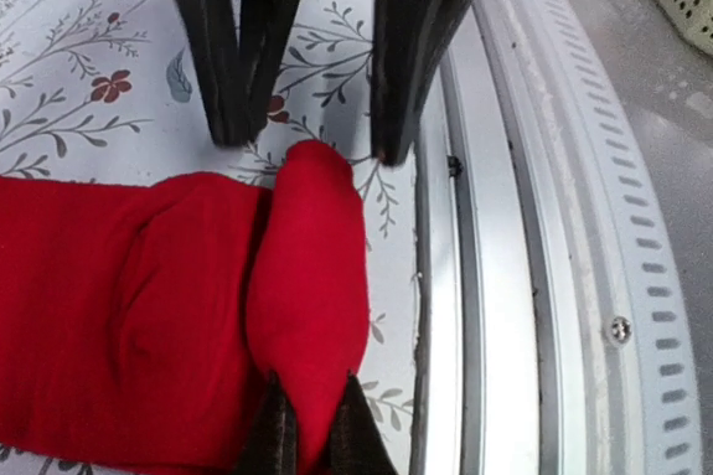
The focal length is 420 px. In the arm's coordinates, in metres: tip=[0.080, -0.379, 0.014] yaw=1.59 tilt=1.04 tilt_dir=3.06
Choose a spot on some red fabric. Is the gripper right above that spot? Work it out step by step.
Red fabric: pixel (83, 306)
Going straight down, the gripper lands at: (313, 391)
Offset right in the image ~ -0.063 m
Offset up in the image ~ 0.017 m
Image right, in the arm's axes = (cos(yaw), sin(yaw)) = (cos(1.59), sin(1.59)) = (-0.019, 1.000)
Image up, in the arm's axes = (-sin(yaw), cos(yaw)) = (-1.000, -0.019)
Move = offset right * image right + offset up * image up = -0.063 * (-0.019, 1.000) + 0.017 * (-1.000, -0.019) = (-0.016, -0.063) m
Goal = tip + move = (0.080, -0.379) + (-0.016, -0.063) = (0.064, -0.442) m
Distance to move = sqrt((-0.016)**2 + (-0.063)**2) = 0.065 m
Lined up (within 0.02 m)? 0.065 >= 0.02, so no
